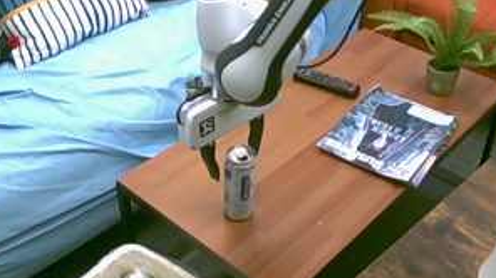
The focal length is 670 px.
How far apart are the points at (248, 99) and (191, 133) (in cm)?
17.1
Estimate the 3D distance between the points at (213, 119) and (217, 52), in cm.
12.6
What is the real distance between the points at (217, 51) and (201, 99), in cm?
9.4
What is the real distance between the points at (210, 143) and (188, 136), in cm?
5.6
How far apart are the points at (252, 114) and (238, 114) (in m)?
0.032
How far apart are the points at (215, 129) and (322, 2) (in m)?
0.344
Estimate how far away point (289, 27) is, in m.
0.865
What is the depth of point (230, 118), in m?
1.111
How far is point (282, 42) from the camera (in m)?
0.878
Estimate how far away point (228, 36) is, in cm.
100.1
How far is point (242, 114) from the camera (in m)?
1.127
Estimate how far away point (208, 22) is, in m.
0.996
